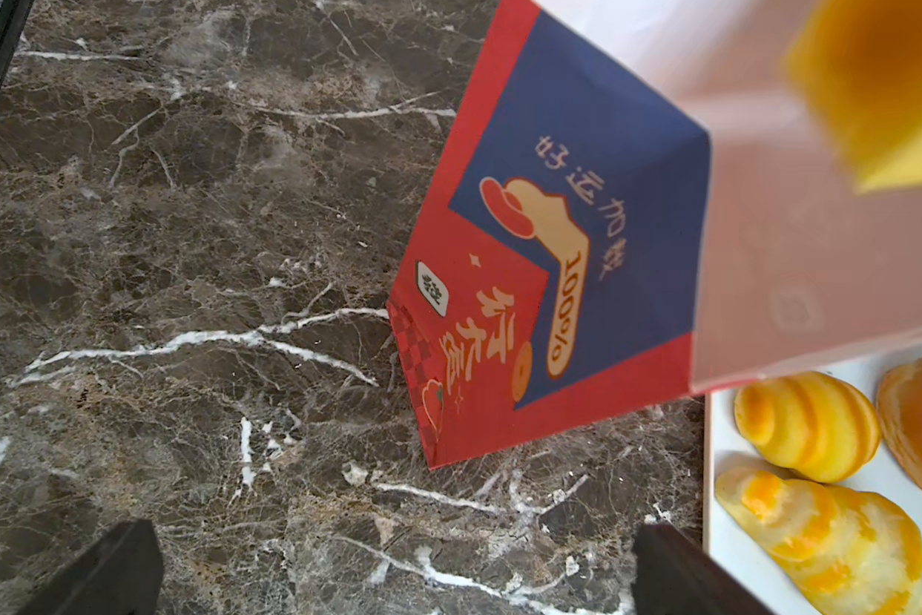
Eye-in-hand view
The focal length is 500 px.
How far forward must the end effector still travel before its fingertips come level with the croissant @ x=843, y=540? It's 13.9 cm.
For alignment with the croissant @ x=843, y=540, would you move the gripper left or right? Right for the croissant @ x=843, y=540.
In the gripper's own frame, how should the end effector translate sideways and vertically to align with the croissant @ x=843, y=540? You'd move 27.8 cm right and 19.5 cm down.
